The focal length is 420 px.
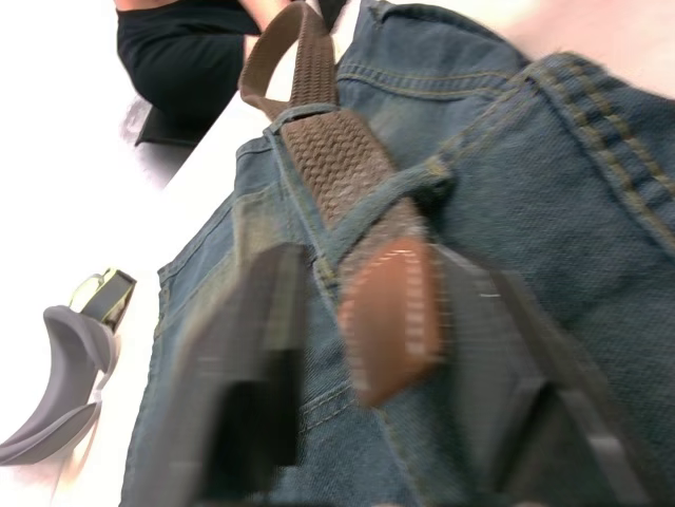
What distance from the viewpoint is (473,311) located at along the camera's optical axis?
7.2cm

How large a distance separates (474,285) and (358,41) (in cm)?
22.5

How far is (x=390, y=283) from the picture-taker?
9.0 cm

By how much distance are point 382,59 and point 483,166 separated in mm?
148

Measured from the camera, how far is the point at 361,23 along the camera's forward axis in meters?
0.258

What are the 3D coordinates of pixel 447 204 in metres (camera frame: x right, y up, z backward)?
(0.031, 0.014, -0.116)

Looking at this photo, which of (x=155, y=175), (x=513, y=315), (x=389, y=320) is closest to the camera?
(x=513, y=315)

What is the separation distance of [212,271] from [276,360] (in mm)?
263

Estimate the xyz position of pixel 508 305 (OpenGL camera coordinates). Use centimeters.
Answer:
(2.8, -0.8, -6.7)

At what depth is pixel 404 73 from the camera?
0.212 m

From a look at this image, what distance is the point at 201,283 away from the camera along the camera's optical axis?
1.053 ft

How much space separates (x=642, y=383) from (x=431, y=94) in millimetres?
151

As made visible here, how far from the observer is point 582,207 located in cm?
9.1

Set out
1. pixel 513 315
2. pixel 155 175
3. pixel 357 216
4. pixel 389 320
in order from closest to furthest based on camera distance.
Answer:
pixel 513 315 < pixel 389 320 < pixel 357 216 < pixel 155 175

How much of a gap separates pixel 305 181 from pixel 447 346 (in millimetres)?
113

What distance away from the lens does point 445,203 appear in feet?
0.383

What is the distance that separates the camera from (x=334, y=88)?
22.8 cm

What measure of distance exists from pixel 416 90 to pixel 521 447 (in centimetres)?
17.6

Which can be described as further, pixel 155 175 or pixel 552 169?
pixel 155 175

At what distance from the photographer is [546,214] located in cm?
9.5

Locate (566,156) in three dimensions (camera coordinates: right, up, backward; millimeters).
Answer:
(53, 22, -95)

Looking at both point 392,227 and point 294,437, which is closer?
point 294,437

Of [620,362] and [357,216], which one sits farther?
[357,216]
